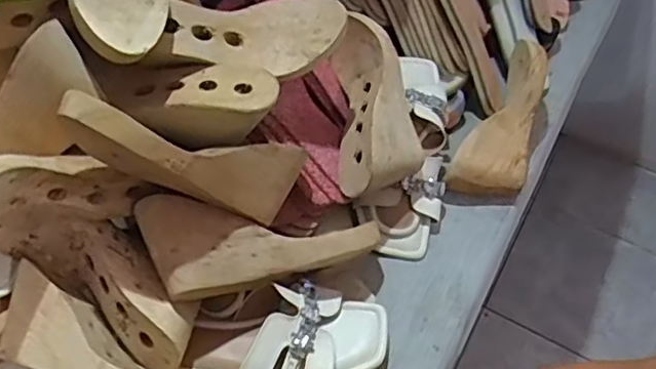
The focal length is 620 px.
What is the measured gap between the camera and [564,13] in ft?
3.078

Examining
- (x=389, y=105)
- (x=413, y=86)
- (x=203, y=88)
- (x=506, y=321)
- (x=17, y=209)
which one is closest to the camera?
(x=17, y=209)

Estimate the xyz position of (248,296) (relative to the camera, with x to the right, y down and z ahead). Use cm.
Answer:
(-7.4, 10.5, 58.5)

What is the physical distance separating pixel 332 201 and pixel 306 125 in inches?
3.45

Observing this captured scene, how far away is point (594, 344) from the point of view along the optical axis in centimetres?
144.9

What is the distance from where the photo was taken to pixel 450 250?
26.38 inches

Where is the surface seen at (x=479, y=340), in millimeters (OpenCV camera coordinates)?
(350, 361, 1430)

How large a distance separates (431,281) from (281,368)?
0.606 ft

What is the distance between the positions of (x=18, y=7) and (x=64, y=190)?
157 mm

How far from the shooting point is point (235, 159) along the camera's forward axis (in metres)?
0.533

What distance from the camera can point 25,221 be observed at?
519 millimetres

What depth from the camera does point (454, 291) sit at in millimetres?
636

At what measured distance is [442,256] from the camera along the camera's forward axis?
0.664m

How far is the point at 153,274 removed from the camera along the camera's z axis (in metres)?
0.554

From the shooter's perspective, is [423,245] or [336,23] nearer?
[336,23]

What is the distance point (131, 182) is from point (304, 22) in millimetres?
225

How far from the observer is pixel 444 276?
2.124 feet

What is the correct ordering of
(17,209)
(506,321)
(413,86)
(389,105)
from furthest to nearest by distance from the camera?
(506,321) > (413,86) > (389,105) > (17,209)

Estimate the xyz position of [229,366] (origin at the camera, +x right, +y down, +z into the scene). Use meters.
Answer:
(-0.088, 0.164, 0.562)

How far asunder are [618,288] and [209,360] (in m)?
1.293

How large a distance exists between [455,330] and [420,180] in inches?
6.46

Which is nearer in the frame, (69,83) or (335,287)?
(69,83)

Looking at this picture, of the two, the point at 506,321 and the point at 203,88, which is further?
the point at 506,321
